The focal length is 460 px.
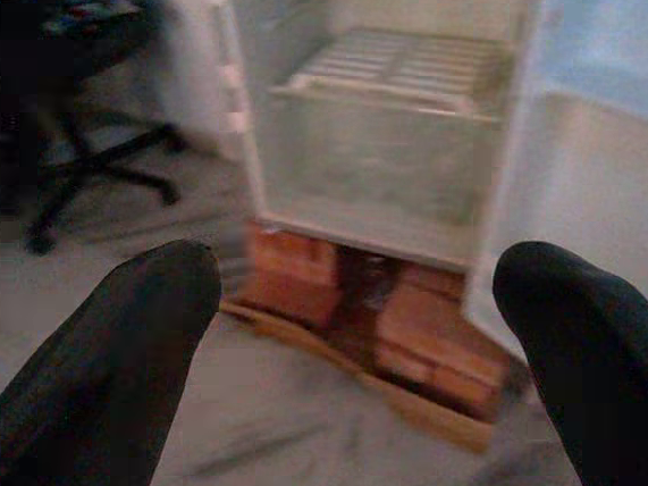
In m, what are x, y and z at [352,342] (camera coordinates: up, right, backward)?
(-0.196, 0.056, -0.910)

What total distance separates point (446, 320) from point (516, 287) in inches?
27.10

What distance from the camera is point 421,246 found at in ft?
2.662

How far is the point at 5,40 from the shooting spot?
0.896 metres

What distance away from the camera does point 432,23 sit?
33.30 inches

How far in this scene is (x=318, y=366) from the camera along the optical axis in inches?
35.73

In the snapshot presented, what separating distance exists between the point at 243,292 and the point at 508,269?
2.977 feet

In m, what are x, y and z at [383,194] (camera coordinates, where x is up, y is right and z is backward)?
(0.090, 0.111, -0.871)

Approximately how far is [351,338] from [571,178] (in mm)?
532

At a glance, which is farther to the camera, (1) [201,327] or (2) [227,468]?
(2) [227,468]

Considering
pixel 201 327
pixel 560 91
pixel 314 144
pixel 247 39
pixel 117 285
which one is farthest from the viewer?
pixel 314 144

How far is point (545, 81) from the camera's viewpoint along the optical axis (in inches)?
16.39

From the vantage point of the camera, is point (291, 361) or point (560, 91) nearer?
point (560, 91)

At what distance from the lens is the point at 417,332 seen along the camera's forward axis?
2.452 ft

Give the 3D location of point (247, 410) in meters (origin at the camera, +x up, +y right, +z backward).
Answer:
(-0.309, -0.140, -0.853)

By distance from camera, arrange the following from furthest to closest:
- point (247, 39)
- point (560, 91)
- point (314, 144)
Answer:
point (314, 144), point (247, 39), point (560, 91)

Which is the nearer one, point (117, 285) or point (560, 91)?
point (117, 285)

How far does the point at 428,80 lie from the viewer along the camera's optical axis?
2.416 ft

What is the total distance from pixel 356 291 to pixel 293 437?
32.9 cm

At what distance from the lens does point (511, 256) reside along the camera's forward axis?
0.327 ft

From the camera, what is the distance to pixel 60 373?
2.40 inches

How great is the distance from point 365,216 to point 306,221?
0.367 feet
